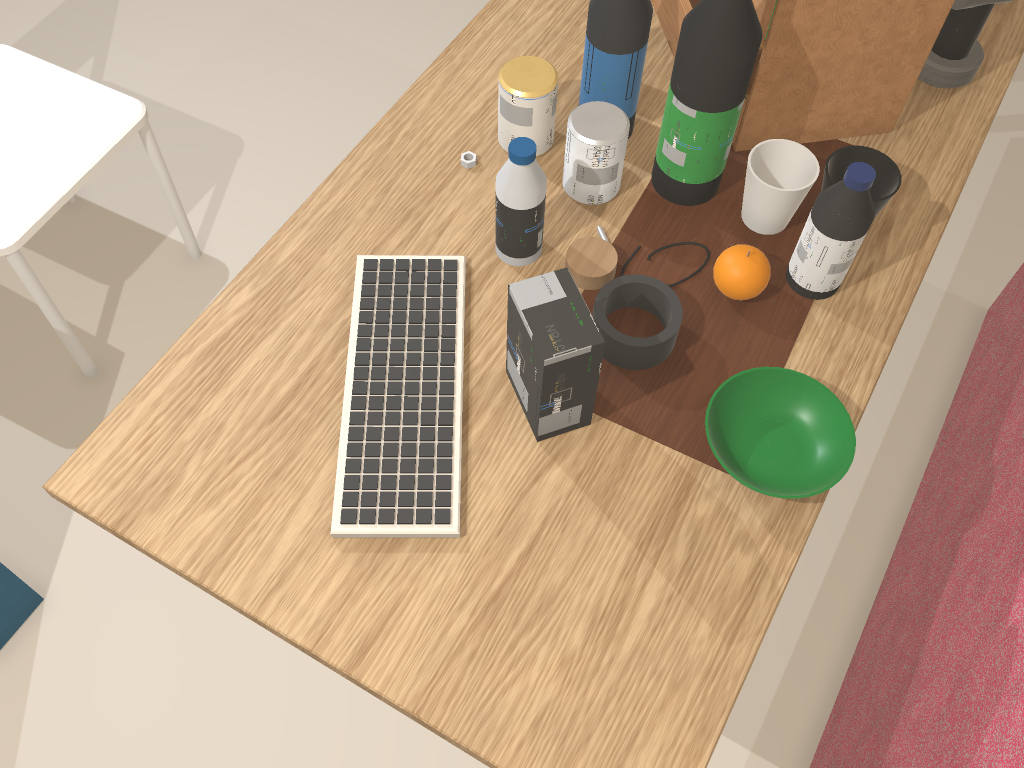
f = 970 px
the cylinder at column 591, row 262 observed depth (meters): 1.145
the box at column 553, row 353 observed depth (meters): 0.912
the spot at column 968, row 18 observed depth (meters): 1.273
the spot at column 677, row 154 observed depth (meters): 1.162
